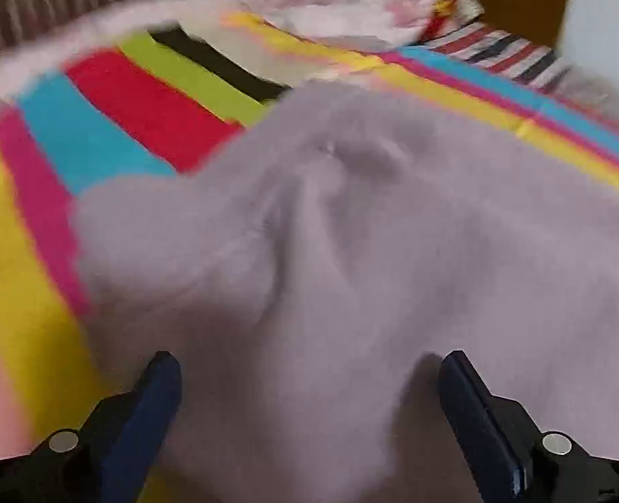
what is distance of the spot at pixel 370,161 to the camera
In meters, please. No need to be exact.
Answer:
Approximately 0.17 meters
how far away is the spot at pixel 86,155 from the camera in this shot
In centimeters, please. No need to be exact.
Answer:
Approximately 28 centimeters
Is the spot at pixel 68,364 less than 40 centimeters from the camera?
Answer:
Yes
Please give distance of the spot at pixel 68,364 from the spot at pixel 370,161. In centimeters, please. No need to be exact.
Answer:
Approximately 16 centimeters
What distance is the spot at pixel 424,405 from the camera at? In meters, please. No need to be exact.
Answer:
Approximately 0.11 meters
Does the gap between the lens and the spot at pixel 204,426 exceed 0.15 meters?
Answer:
No
